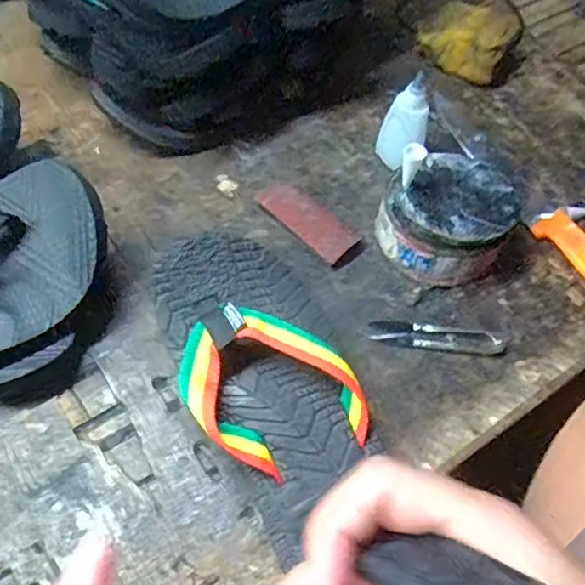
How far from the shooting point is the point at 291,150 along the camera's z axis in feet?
1.929

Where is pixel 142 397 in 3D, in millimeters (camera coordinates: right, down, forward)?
(-107, 75, 439)

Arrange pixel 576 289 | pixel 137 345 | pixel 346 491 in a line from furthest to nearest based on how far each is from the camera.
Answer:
pixel 576 289 > pixel 137 345 > pixel 346 491

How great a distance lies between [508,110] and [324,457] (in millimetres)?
431

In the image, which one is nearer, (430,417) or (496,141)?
(430,417)

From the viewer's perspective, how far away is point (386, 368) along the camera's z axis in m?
0.458

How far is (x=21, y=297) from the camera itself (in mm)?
419

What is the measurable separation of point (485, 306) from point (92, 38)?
39.5 centimetres

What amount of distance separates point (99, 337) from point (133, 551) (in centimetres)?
15.6

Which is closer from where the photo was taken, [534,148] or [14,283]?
[14,283]

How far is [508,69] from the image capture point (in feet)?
2.137

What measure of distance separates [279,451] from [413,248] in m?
0.194

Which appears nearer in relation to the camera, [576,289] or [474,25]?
[576,289]

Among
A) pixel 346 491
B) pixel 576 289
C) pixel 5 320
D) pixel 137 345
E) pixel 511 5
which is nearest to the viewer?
pixel 346 491

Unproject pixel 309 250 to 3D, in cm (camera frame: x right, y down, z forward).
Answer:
(1.4, -3.5, 51.7)

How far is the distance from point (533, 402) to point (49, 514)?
343 mm

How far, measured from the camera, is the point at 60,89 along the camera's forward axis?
23.66 inches

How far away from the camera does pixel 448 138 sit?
60.7 centimetres

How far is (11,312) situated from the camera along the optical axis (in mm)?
415

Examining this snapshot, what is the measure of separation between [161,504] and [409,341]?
0.704 ft

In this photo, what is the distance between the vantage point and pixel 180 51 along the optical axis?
0.524 m

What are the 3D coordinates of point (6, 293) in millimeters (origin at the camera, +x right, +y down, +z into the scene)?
(-193, 1, 416)

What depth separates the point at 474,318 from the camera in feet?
1.645
